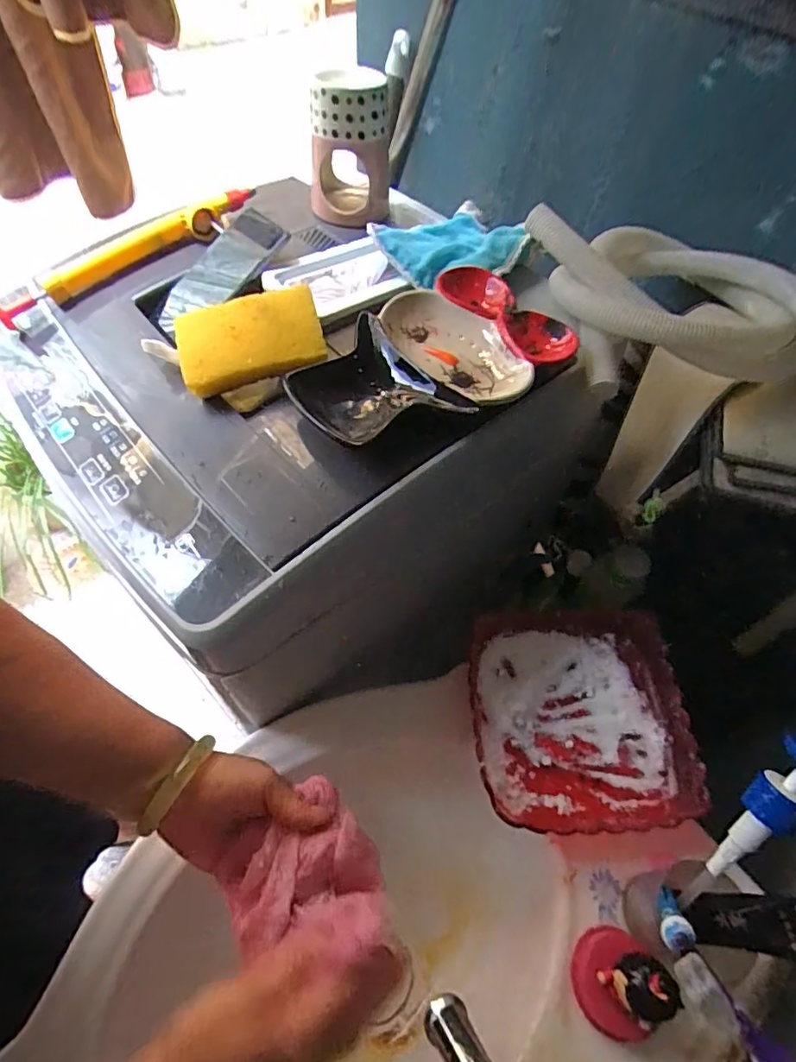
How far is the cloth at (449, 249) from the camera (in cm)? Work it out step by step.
Edges: (387, 258), (528, 234)
Physical size ≈ 15.9 cm
Apparent size = sqrt((528 - 387)^2 + (258 - 234)^2) = 143 px
Focal length ≈ 530 px
Distance = focal length * physical size / apparent size = 530 * 15.9 / 143 = 58.9 cm
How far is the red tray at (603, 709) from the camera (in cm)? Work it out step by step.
Edges: (473, 724), (690, 724)
Physical size ≈ 21.1 cm
Apparent size = 690 - 473 = 217 px
Distance = focal length * physical size / apparent size = 530 * 21.1 / 217 = 51.5 cm
